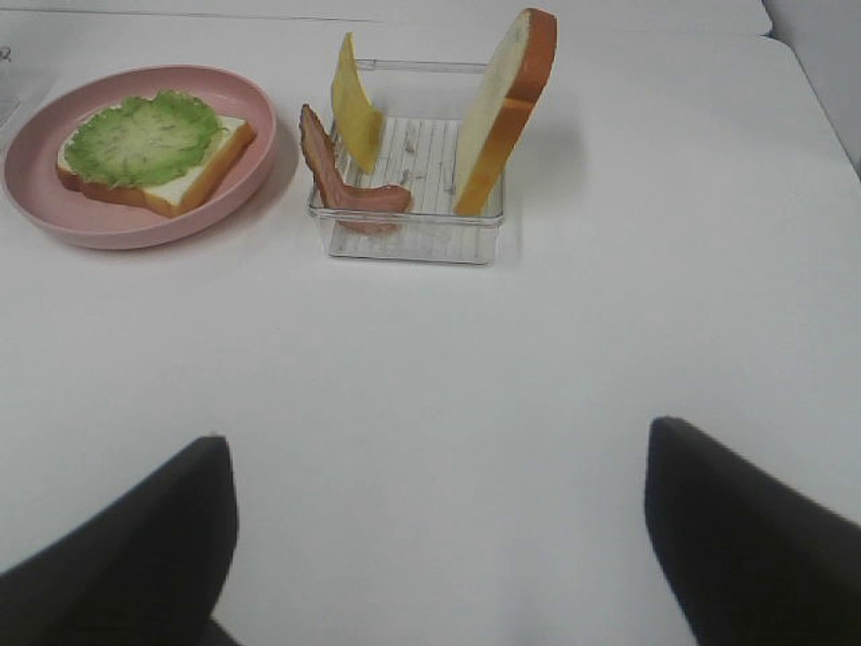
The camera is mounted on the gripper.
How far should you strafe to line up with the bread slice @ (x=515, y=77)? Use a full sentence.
The left-right offset of the bread slice @ (x=515, y=77) with respect to the end effector is 6.1 centimetres right.
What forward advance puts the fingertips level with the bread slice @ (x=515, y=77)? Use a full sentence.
Along the tool axis, the bread slice @ (x=515, y=77) sits beyond the tool tip by 34.2 centimetres.
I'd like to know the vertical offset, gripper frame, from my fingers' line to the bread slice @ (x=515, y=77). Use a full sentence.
On the wrist cam picture, the bread slice @ (x=515, y=77) is away from where the fingers aim, vertically, by 5.0 centimetres up.
